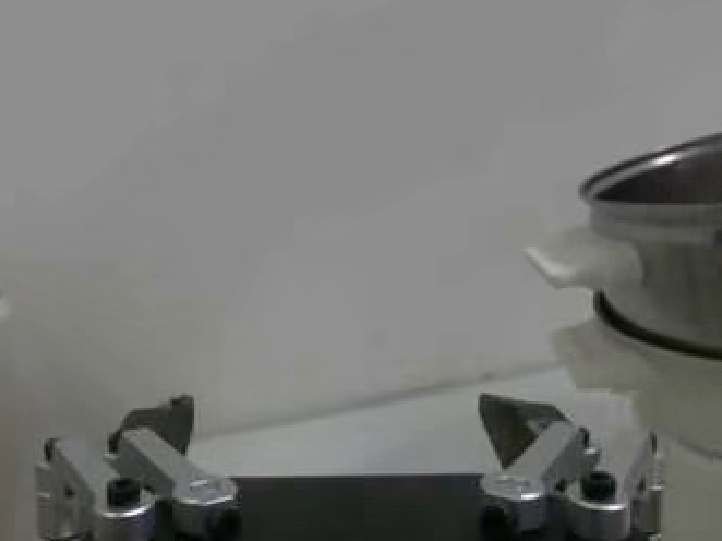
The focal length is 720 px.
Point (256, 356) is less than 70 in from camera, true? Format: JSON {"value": true}
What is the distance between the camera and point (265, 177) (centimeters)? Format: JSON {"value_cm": 73.4}
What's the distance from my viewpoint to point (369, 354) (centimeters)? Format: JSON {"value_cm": 77.0}
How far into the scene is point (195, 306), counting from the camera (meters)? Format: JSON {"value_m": 0.762}
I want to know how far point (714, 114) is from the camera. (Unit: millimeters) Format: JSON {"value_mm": 714}
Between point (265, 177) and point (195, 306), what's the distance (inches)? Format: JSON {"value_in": 6.2}
